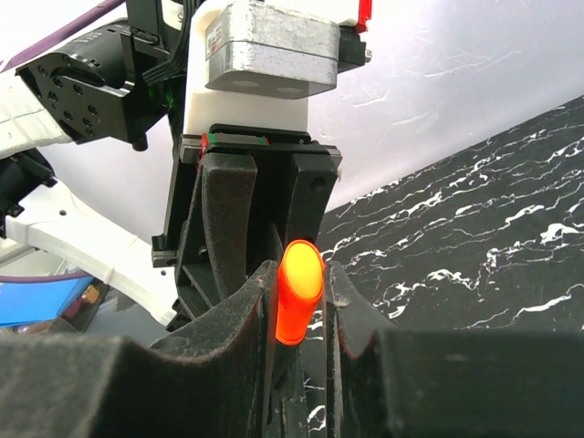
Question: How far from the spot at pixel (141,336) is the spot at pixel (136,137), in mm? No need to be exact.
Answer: 538 mm

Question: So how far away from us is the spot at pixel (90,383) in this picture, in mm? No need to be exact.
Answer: 37 mm

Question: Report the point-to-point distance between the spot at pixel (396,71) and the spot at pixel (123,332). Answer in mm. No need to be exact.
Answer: 663 mm

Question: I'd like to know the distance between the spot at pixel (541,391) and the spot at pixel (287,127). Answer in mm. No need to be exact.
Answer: 172 mm

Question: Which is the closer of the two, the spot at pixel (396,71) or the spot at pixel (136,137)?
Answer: the spot at pixel (136,137)

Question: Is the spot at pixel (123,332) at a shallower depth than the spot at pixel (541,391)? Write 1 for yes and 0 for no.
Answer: 0

